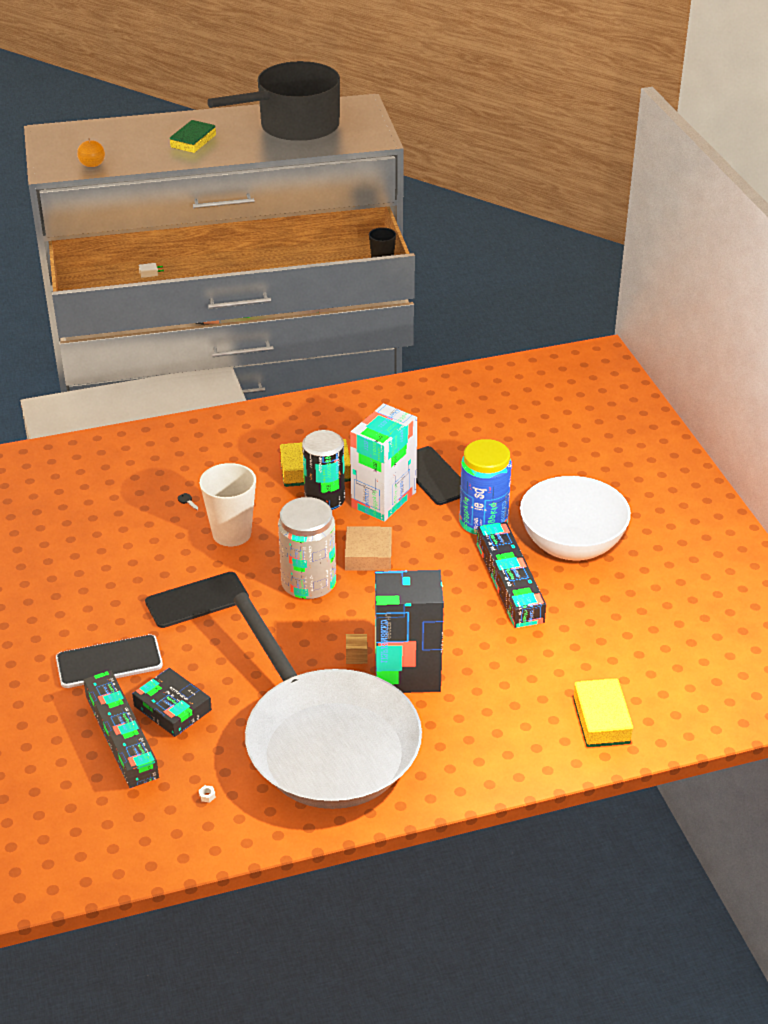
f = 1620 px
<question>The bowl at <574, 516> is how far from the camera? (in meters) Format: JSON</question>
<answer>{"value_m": 2.6}</answer>
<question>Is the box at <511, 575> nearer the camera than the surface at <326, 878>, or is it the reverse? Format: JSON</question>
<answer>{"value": "box at <511, 575>"}</answer>
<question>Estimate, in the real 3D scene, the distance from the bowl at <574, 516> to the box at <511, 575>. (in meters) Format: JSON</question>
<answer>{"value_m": 0.2}</answer>
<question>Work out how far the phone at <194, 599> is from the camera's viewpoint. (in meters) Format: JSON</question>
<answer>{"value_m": 2.5}</answer>
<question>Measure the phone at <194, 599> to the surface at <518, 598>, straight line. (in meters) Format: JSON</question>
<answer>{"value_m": 0.5}</answer>
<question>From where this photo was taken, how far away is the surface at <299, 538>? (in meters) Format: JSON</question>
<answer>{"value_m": 2.4}</answer>
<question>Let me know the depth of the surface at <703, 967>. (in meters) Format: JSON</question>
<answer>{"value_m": 3.0}</answer>
